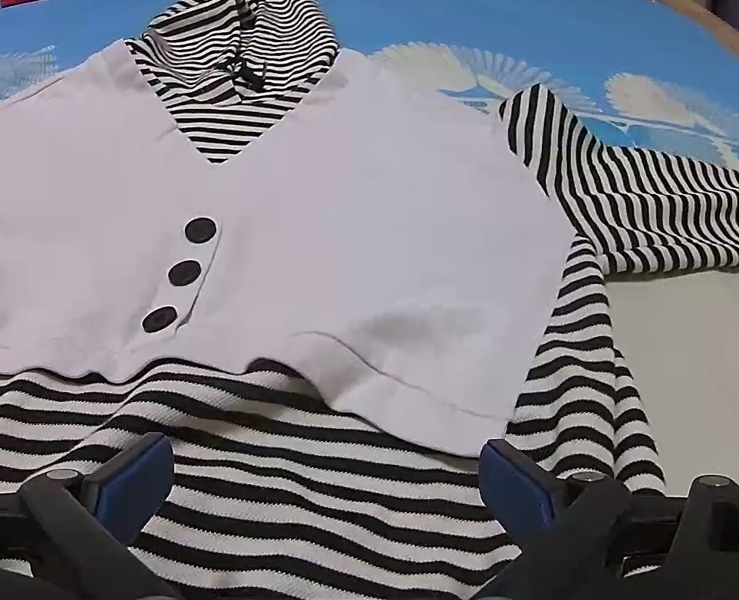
[request] Based on this photo, what's the distance between the point at x=28, y=236 and the point at x=41, y=244? (Unit: inches)
[reply] 0.7
[request] Which is at less depth: the point at x=564, y=299 or the point at x=450, y=568?
[reply] point at x=450, y=568
[request] Report the point-to-point distance between the point at x=341, y=548 and the point at x=564, y=299. (Unit: inches)
[reply] 7.5
